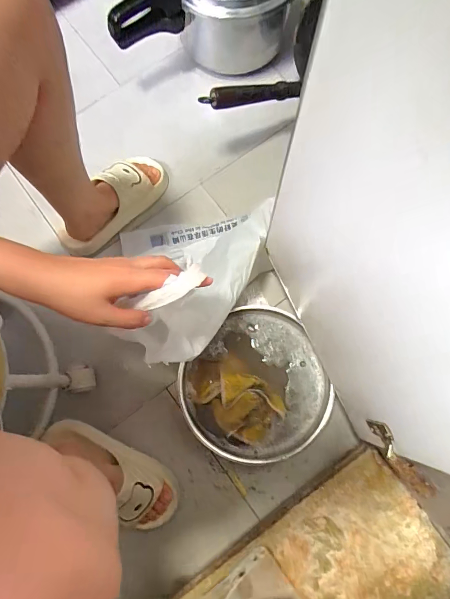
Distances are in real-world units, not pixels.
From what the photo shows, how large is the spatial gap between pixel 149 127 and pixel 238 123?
191 mm

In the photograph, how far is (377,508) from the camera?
50.9 cm

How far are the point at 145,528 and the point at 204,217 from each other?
0.562 metres

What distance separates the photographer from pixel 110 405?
0.646 m

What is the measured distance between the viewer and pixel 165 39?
0.730 metres

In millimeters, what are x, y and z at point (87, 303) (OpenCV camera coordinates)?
(-122, 4, 326)

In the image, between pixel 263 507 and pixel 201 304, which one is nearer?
pixel 201 304

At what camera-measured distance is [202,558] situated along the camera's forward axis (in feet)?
1.980

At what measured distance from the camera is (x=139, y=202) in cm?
70.2

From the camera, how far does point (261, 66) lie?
2.525ft

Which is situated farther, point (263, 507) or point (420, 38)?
point (263, 507)

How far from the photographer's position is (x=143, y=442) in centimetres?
63.6

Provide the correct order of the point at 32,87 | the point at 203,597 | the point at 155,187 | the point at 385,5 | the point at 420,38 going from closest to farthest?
the point at 385,5 < the point at 420,38 < the point at 32,87 < the point at 203,597 < the point at 155,187

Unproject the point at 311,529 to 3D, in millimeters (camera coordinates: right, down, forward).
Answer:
(123, 327, 511)

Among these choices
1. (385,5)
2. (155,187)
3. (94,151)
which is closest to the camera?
(385,5)

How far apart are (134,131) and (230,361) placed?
52.2cm

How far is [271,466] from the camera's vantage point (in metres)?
0.644

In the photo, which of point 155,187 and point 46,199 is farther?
point 155,187

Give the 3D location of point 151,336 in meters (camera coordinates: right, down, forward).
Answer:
(-0.100, 0.051, 0.499)

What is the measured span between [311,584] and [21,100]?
724 millimetres

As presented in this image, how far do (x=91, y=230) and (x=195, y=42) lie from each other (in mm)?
410

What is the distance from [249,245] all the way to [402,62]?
0.951ft

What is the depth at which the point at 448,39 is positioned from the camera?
0.995 ft
